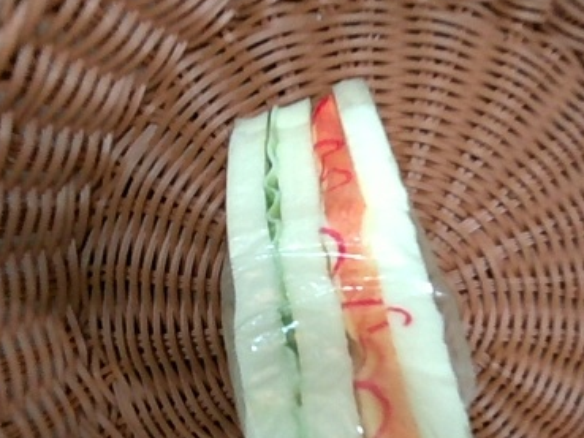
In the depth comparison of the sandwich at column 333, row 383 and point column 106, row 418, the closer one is the sandwich at column 333, row 383.
